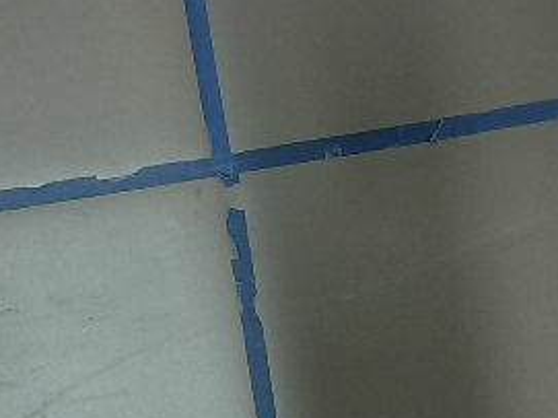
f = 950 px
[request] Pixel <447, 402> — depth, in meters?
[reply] Approximately 0.482 meters.
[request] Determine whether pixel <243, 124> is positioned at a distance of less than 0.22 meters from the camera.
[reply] nope
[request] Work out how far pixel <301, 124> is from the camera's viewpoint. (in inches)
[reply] That's 18.4 inches.
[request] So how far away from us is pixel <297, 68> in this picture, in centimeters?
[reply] That's 46.4 centimeters.
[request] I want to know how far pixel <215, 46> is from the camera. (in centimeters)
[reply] About 46.1 centimeters from the camera.
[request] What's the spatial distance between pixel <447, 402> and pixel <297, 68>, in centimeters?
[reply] approx 18.2 centimeters
